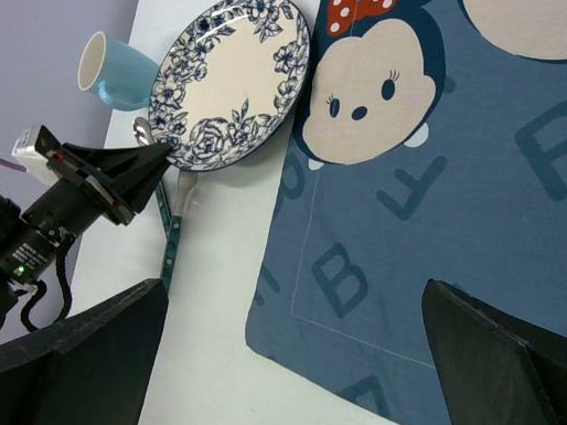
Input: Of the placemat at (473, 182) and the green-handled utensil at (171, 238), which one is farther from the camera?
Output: The green-handled utensil, I'd say.
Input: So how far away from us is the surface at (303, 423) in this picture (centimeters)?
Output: The depth is 36.5 centimeters.
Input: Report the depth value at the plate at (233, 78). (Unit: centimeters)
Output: Roughly 51.7 centimeters from the viewpoint.
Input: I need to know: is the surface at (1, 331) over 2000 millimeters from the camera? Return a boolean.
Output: False
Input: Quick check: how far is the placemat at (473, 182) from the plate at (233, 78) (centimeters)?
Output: Around 32.0 centimeters, point to point.
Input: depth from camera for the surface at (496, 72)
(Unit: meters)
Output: 0.304 meters.
